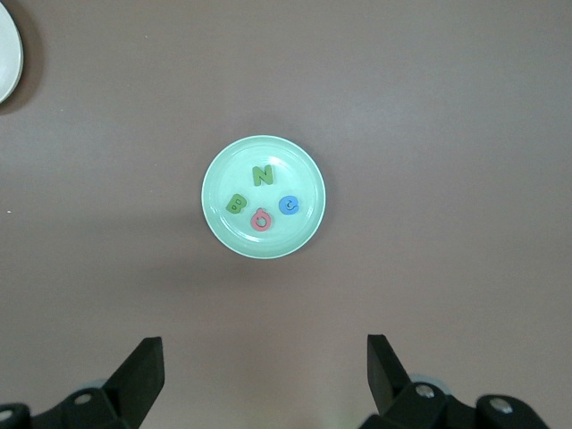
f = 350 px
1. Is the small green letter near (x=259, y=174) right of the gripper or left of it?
left
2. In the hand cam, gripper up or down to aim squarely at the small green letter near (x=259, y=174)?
up
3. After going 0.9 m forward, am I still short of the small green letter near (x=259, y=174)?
no
